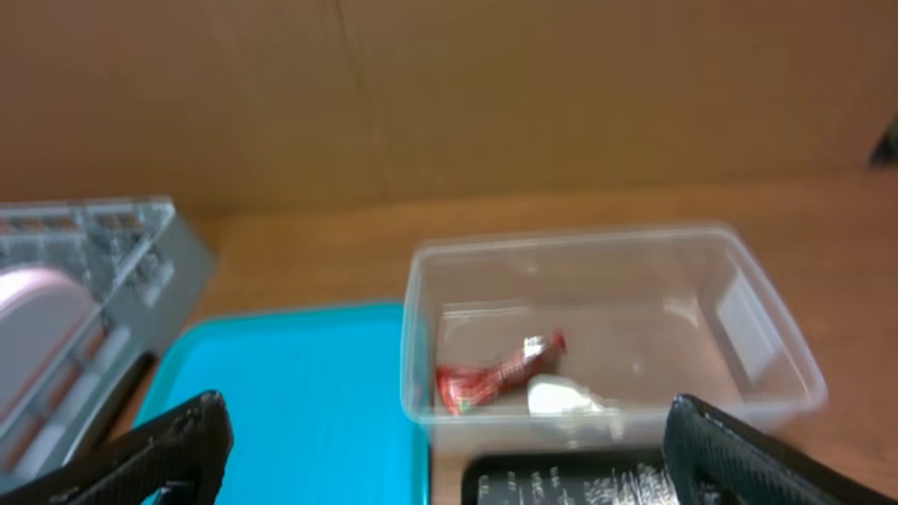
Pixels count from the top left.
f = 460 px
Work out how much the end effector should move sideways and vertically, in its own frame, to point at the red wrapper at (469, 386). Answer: 0.9 in to the right, 9.3 in down.
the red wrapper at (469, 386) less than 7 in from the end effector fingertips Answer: No.
